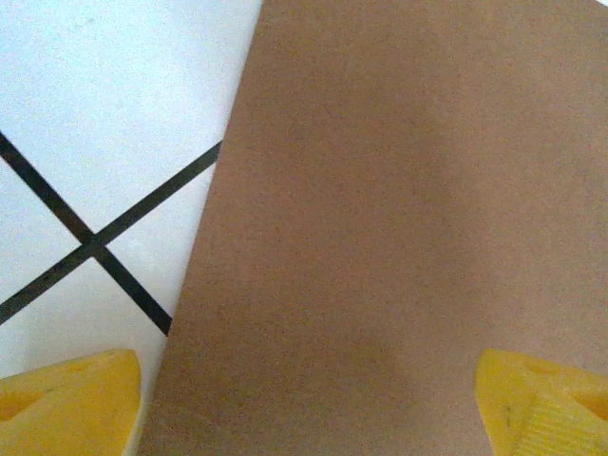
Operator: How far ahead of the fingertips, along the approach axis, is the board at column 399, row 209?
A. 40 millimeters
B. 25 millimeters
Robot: A.
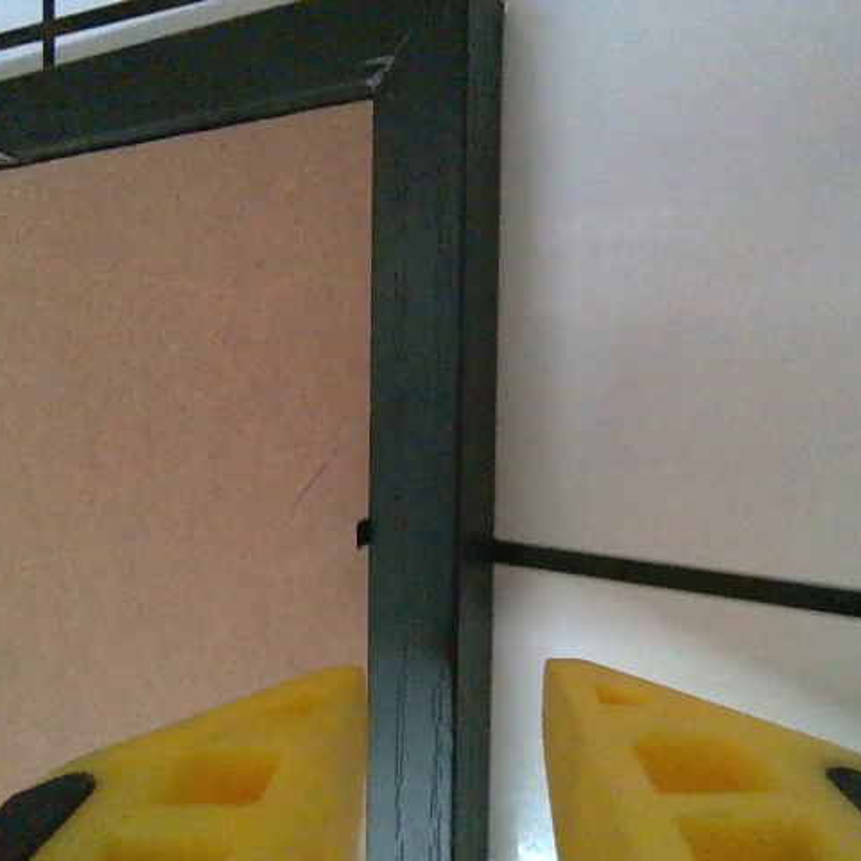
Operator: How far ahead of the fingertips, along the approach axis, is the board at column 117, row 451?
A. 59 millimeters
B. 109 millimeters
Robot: A.
